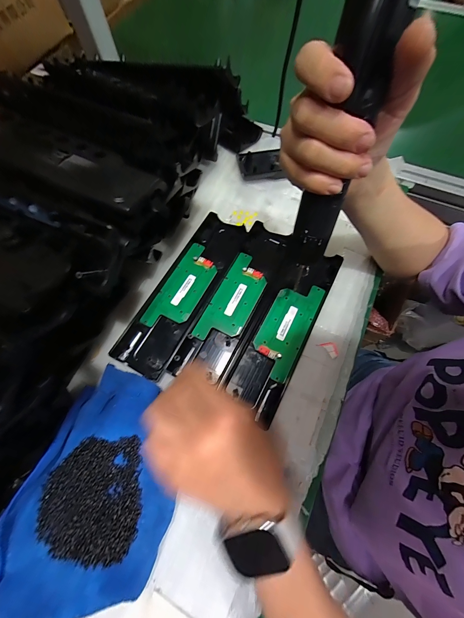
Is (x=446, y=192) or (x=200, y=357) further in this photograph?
(x=446, y=192)

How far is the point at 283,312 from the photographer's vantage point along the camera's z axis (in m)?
0.331

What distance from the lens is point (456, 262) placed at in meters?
0.287

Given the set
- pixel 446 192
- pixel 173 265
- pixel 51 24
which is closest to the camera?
pixel 173 265

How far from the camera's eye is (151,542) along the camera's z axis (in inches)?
9.76

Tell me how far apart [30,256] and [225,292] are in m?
0.209

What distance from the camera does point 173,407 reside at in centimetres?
19.3

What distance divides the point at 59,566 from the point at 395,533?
0.308 m

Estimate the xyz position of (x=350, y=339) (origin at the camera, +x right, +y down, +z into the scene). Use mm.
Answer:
(155, 40, 332)

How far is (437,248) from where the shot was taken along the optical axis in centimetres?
30.8

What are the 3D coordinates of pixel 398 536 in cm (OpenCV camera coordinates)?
(14.0, 19.1, 21.2)

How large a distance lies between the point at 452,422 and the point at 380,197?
0.710ft

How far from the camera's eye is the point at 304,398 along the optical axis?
11.94 inches

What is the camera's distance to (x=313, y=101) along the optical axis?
0.509 ft

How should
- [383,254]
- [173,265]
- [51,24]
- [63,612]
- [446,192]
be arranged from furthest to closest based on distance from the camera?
[51,24], [446,192], [173,265], [383,254], [63,612]

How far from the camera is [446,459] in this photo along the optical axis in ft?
0.695

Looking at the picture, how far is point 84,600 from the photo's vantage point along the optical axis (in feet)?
0.732

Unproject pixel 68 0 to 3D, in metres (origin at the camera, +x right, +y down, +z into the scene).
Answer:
(-0.241, -0.455, 0.373)

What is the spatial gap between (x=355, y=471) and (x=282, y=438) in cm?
14.7

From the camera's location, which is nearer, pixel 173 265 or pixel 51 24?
pixel 173 265

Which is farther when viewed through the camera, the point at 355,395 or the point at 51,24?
the point at 51,24

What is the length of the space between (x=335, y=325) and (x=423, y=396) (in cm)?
12.0

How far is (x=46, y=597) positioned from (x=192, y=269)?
0.356 metres
